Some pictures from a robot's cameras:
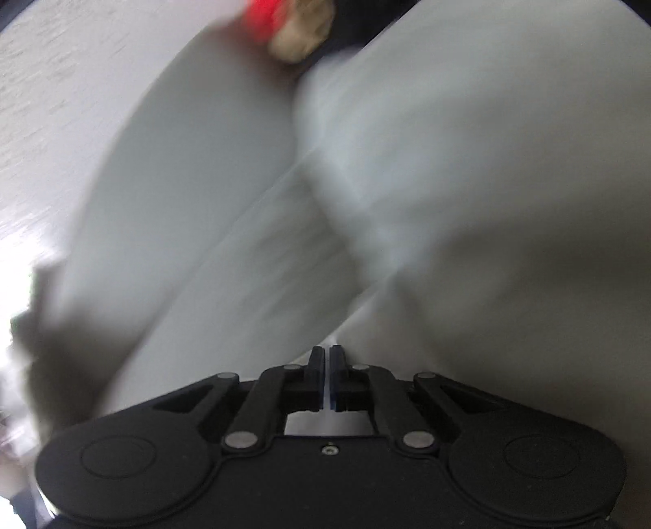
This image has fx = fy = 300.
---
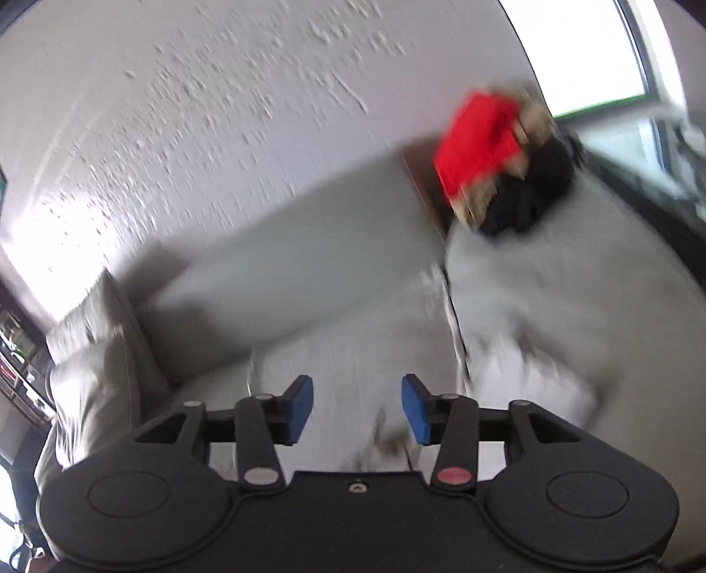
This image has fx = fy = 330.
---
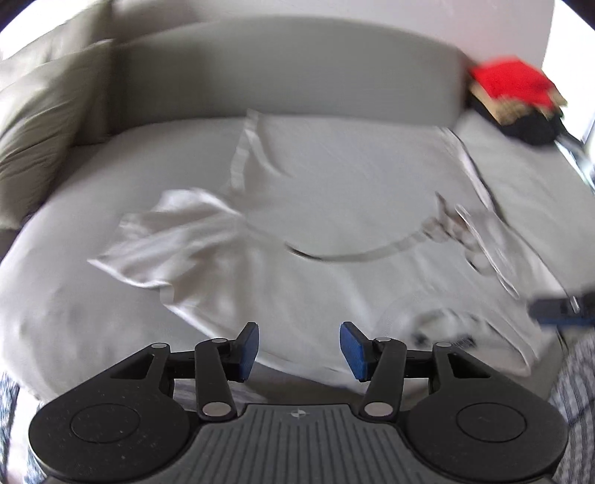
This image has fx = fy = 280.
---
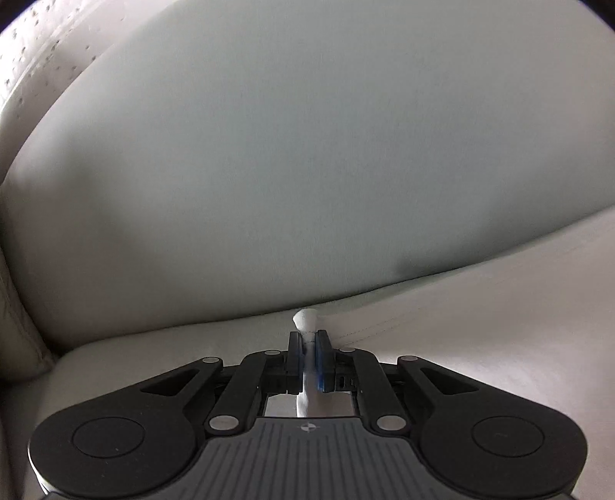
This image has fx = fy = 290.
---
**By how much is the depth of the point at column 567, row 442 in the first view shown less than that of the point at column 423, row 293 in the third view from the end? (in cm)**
56.4

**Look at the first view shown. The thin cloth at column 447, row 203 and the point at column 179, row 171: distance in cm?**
37.1

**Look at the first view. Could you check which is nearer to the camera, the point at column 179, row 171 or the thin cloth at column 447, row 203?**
thin cloth at column 447, row 203

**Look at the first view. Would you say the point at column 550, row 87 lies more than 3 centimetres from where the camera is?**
yes

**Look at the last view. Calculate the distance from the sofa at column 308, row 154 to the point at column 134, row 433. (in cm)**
20.4

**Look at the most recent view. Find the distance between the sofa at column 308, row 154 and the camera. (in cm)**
20.5

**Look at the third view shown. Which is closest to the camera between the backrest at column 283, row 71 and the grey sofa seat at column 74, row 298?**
grey sofa seat

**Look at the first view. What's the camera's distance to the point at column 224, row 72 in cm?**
29.8

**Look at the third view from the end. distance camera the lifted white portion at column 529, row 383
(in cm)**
30.8

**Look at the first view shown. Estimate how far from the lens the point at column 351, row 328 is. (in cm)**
15.9

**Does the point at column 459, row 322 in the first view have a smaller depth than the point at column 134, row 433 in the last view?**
no

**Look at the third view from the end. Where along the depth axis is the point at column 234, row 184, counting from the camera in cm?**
76.3

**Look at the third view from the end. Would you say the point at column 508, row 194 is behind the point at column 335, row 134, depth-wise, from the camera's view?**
no

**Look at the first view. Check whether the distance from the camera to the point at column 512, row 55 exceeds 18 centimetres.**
no

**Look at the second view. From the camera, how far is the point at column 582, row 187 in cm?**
42.5

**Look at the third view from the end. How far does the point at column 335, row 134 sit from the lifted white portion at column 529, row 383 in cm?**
64.8

